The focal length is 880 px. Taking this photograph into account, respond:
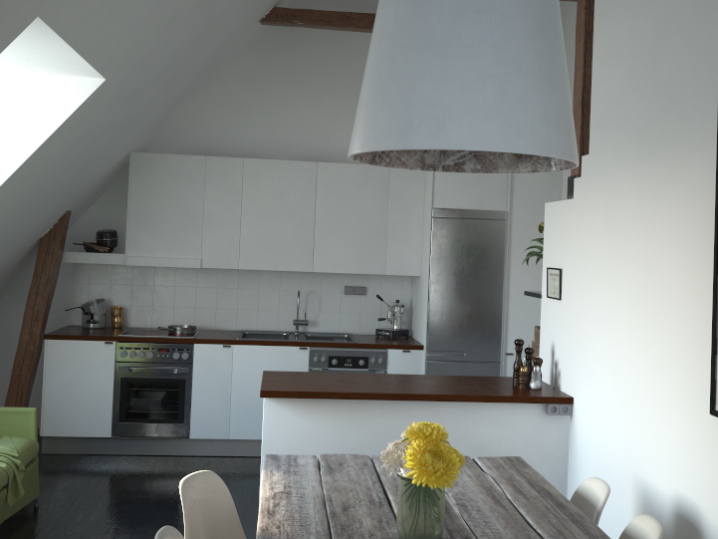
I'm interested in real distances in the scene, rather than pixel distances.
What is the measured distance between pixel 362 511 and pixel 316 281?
4.74 meters

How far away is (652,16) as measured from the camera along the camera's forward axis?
12.7 feet

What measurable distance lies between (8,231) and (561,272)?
3649mm

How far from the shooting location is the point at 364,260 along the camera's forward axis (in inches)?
287

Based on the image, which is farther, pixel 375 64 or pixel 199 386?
pixel 199 386

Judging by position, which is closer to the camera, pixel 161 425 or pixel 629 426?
pixel 629 426

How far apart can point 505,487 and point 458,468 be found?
32.3 inches

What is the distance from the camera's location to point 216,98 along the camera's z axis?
760 centimetres

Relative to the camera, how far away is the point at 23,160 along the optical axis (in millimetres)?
5085

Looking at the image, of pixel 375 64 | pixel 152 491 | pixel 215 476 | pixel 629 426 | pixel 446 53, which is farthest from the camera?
pixel 152 491

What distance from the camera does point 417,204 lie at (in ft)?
24.0

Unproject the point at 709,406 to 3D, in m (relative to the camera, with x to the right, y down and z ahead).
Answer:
(1.30, 0.51, 3.27)

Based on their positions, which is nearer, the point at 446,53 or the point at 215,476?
the point at 446,53

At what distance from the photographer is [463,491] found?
3.34m

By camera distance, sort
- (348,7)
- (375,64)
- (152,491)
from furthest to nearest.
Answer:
(348,7)
(152,491)
(375,64)

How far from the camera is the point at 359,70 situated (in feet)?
25.3

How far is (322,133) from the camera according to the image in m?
7.69

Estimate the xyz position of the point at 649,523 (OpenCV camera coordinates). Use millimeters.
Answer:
(986, 860, 3007)

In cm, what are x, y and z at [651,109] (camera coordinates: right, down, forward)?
(130, -71, 385)

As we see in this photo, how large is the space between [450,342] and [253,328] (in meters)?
1.76

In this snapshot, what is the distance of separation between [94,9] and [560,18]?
96.7 inches

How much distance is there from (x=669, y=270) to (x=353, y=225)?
12.8ft

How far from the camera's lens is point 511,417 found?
4.80m
